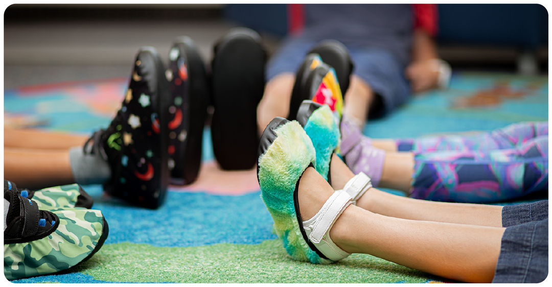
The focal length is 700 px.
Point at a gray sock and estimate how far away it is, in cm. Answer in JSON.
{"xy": [88, 167], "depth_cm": 107.7}
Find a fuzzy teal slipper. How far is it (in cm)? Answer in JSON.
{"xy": [283, 192], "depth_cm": 82.5}
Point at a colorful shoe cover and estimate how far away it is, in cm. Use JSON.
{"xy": [139, 136], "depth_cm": 102.6}
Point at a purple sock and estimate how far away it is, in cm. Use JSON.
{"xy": [360, 151], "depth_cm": 105.5}
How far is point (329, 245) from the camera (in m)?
0.83
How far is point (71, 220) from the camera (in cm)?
84.9
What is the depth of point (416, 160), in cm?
102.9
